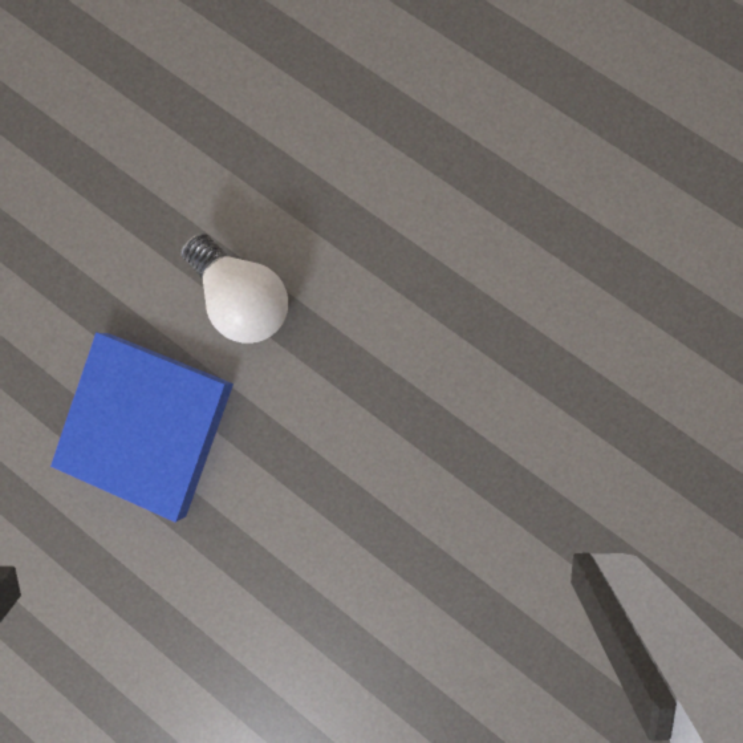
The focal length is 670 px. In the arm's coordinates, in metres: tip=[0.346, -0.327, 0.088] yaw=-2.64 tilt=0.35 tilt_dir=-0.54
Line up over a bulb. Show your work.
Bulb: at (236, 292)
Spot straight below the gripper: (409, 449)
Offset right in the picture: about -0.051 m
Offset up in the picture: about 0.053 m
Picture right, in the arm's axes = (cos(yaw), sin(yaw)) = (cos(-2.64), sin(-2.64)) = (-0.877, -0.481)
Picture up, in the arm's axes = (-sin(yaw), cos(yaw)) = (0.481, -0.877)
Move = offset right * picture right + offset up * picture up = -0.051 * (-0.877, -0.481) + 0.053 * (0.481, -0.877) = (0.070, -0.022) m
Target = tip + move = (0.346, -0.327) + (0.070, -0.022) = (0.416, -0.349) m
Length of the move = sqrt(0.070^2 + (-0.022)^2) = 0.073 m
Lined up before the move (within 0.02 m)? 0.073 >= 0.02, so no
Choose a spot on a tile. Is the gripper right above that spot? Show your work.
Tile: at (141, 426)
Spot straight below the gripper: (409, 449)
Offset right in the picture: about -0.095 m
Offset up in the picture: about 0.009 m
Picture right, in the arm's axes = (cos(yaw), sin(yaw)) = (cos(-2.64), sin(-2.64)) = (-0.877, -0.481)
Picture up, in the arm's axes = (-sin(yaw), cos(yaw)) = (0.481, -0.877)
Move = offset right * picture right + offset up * picture up = -0.095 * (-0.877, -0.481) + 0.009 * (0.481, -0.877) = (0.088, 0.038) m
Target = tip + move = (0.346, -0.327) + (0.088, 0.038) = (0.434, -0.289) m
Length of the move = sqrt(0.088^2 + 0.038^2) = 0.096 m
Lined up (within 0.02 m)? 0.096 >= 0.02, so no
